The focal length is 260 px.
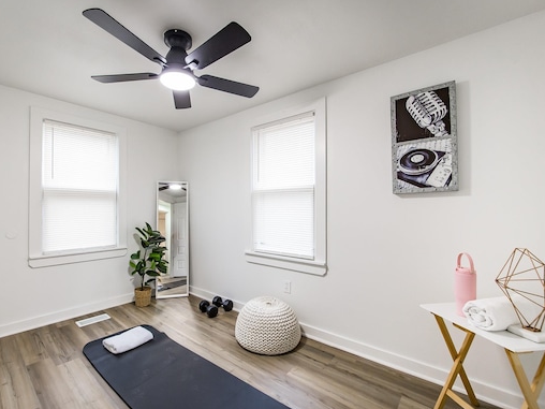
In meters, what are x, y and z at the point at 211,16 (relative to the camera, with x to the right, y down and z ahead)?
(-0.40, -1.19, 1.68)

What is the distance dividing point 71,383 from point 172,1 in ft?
8.73

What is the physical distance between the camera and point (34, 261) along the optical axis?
256 centimetres

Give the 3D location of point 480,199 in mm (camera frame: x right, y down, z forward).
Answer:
(1398, -32, 1976)

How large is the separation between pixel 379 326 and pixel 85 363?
8.11 ft

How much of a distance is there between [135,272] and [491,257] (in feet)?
12.0

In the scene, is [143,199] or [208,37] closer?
[208,37]

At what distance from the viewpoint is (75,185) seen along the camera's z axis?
2.95 metres

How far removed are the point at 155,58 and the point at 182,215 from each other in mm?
2551

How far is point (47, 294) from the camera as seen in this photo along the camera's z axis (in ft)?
8.72

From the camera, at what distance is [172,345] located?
7.78ft

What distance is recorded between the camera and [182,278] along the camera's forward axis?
12.5ft

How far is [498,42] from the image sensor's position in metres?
1.95

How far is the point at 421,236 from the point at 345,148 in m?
0.96

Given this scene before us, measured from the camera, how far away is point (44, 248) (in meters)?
2.68

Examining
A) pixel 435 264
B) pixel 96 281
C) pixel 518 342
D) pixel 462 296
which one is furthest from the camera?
pixel 96 281

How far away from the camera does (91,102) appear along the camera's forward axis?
2.88 metres

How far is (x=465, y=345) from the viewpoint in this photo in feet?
5.75

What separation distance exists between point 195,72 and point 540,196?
8.56 feet

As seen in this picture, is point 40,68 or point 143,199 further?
point 143,199

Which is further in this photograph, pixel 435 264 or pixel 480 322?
pixel 435 264

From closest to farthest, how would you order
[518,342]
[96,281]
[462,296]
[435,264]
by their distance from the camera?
1. [518,342]
2. [462,296]
3. [435,264]
4. [96,281]

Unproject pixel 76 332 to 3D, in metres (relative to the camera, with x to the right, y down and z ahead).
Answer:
(-2.02, 1.31, 2.49)
